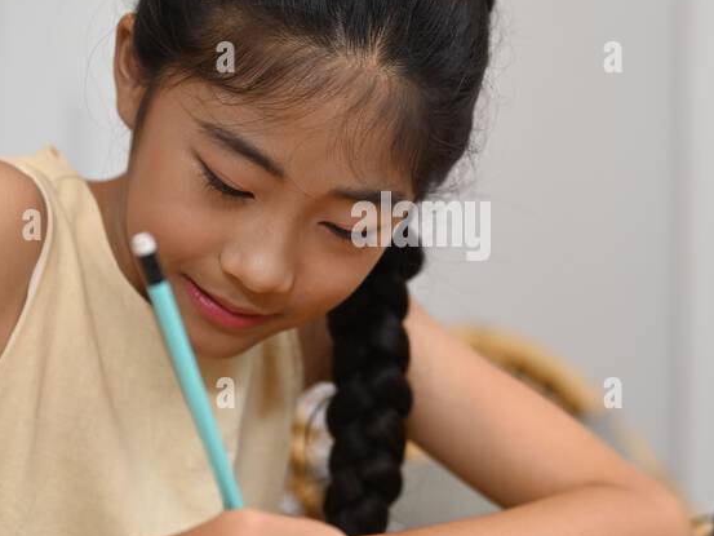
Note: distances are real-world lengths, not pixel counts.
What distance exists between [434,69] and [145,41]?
0.18 m

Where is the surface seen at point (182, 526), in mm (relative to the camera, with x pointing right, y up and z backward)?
(-121, -179, -1103)

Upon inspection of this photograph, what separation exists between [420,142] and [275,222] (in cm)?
11

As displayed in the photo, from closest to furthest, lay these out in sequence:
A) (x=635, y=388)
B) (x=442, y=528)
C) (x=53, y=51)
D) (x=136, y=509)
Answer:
1. (x=442, y=528)
2. (x=136, y=509)
3. (x=635, y=388)
4. (x=53, y=51)

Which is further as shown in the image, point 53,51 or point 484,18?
point 53,51

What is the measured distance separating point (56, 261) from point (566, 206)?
182cm

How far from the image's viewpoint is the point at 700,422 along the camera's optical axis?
2.50m

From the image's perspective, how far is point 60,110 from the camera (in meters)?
3.22

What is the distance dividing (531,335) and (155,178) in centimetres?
197

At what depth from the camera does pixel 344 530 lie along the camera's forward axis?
1034mm

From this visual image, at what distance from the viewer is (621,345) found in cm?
273

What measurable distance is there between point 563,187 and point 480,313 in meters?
0.29

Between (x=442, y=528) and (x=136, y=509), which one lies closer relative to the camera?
(x=442, y=528)

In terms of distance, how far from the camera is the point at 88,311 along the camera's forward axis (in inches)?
42.1

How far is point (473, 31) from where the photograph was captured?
0.98 metres

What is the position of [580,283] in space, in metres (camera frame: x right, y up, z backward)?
(0.39, -0.03, -2.77)

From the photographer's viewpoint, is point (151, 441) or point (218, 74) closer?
point (218, 74)

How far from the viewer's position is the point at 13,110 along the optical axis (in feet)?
10.3

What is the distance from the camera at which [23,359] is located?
3.36 ft

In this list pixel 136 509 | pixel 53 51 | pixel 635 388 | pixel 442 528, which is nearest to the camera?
pixel 442 528

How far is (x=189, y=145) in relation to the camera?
896 millimetres

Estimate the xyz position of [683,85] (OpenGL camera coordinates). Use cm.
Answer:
(54, 30, -258)

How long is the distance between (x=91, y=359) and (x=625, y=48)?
182cm
